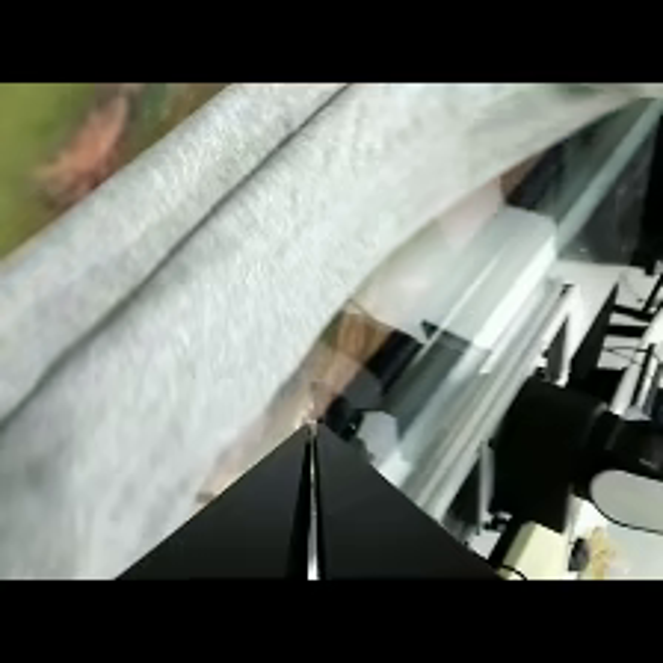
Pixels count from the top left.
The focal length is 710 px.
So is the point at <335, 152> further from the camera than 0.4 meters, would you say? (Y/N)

N

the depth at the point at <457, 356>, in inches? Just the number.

22.2

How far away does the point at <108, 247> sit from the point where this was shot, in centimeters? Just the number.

23.4

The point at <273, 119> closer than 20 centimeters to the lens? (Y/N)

N

